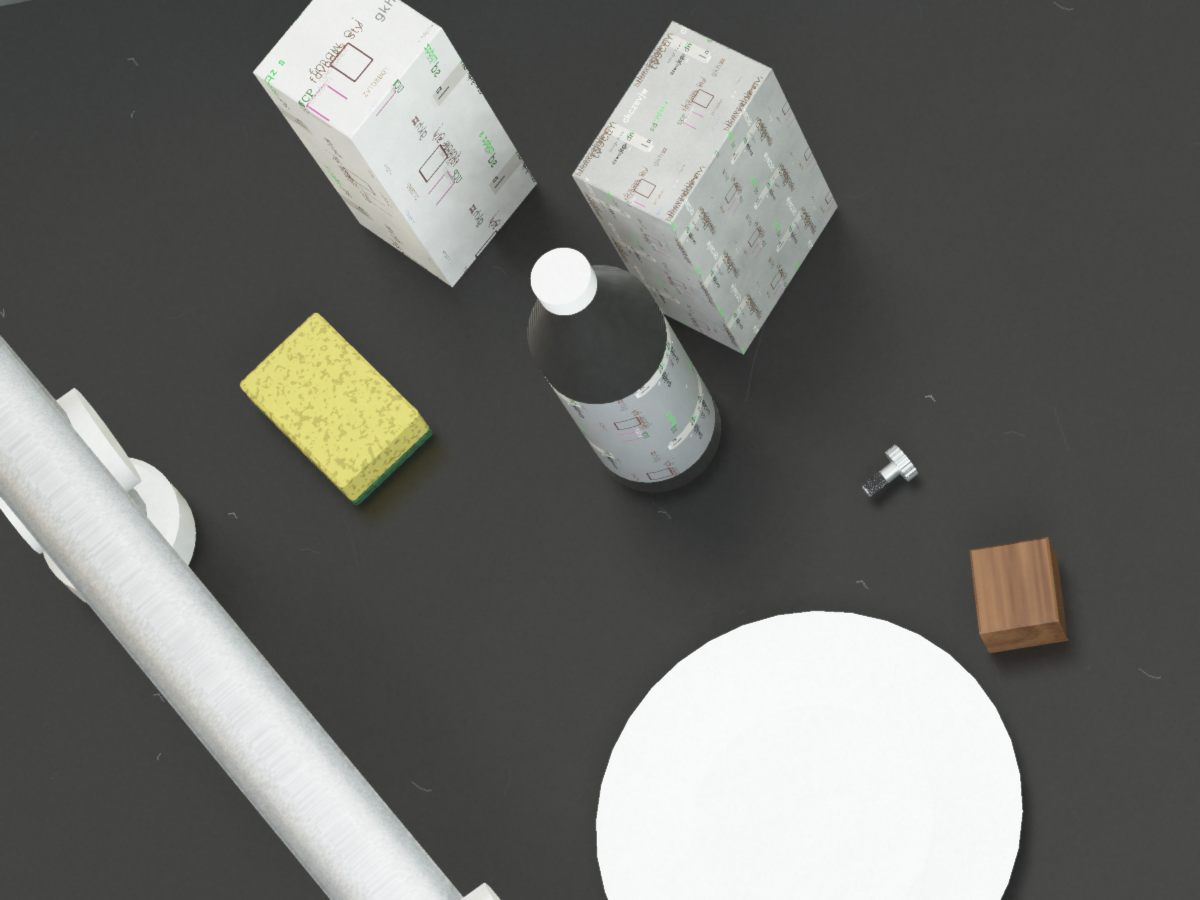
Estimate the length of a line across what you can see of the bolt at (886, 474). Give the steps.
Actual size ~ 2.7 cm
Endpoints: (866, 491), (907, 458)
Apparent size = sqrt((907 - 866)**2 + (491 - 458)**2) = 53 px
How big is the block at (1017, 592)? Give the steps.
Actual size ~ 5.2 cm
Endpoints: (1011, 543), (1025, 646)
Apparent size = sqrt((1025 - 1011)**2 + (646 - 543)**2) = 104 px
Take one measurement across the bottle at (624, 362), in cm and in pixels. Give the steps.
Actual size ~ 6.5 cm
Endpoints: (563, 402), (672, 332)
Apparent size = sqrt((672 - 563)**2 + (402 - 332)**2) = 130 px
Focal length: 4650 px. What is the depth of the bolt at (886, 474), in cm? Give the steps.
Distance = focal length * actual size / apparent size = 4650 * 2.7 / 53 = 236.9 cm
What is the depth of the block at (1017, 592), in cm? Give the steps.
Distance = focal length * actual size / apparent size = 4650 * 5.2 / 104 = 232.5 cm
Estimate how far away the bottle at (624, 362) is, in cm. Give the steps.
Distance = focal length * actual size / apparent size = 4650 * 6.5 / 130 = 232.5 cm
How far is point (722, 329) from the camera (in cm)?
242.1
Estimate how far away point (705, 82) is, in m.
2.317
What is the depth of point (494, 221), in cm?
249.7
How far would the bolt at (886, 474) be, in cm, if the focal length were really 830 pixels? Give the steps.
Distance = focal length * actual size / apparent size = 830 * 2.7 / 53 = 42.3 cm
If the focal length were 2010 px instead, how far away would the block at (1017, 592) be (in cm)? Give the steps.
Distance = focal length * actual size / apparent size = 2010 * 5.2 / 104 = 100.5 cm
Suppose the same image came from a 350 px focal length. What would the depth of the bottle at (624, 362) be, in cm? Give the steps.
Distance = focal length * actual size / apparent size = 350 * 6.5 / 130 = 17.5 cm
